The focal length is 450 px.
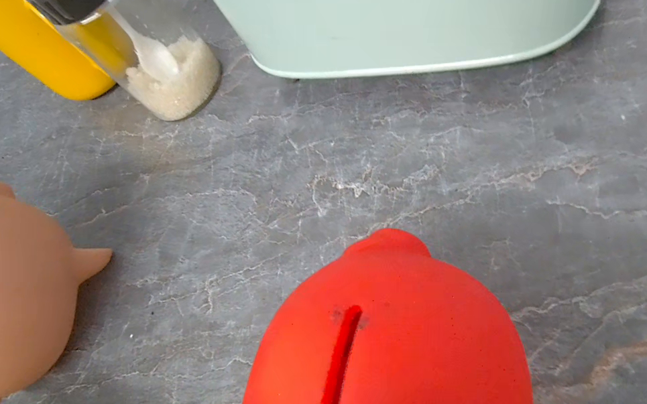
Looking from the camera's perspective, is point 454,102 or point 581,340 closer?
point 581,340

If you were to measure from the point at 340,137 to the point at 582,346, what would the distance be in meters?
0.187

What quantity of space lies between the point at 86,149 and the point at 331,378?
0.364m

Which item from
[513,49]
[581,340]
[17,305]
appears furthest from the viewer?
[17,305]

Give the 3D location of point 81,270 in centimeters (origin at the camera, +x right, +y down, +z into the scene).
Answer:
(-15.1, 4.4, 32.2)

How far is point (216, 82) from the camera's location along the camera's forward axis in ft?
1.243

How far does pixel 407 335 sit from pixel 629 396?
0.392ft

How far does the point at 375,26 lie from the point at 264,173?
11.4 centimetres

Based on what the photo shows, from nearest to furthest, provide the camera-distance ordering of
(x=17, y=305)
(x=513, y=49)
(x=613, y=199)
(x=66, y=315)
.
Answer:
(x=613, y=199), (x=513, y=49), (x=17, y=305), (x=66, y=315)

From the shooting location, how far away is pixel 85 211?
38.3cm

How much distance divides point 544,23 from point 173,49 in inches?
9.61

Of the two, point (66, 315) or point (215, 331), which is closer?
point (215, 331)

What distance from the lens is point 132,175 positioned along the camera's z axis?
1.238 ft

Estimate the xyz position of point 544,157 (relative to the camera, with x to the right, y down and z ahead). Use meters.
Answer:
(0.119, -0.023, 0.230)

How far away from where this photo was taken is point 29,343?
0.917ft

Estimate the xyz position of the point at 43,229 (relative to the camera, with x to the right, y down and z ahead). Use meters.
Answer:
(-0.160, 0.019, 0.302)

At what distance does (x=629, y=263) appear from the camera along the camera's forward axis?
0.185m

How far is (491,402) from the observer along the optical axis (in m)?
0.110

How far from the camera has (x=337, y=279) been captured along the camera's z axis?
139 millimetres

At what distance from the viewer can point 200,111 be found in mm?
376

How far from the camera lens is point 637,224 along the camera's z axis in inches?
7.52

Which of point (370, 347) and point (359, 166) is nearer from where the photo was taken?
point (370, 347)

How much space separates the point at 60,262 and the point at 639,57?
1.155 ft
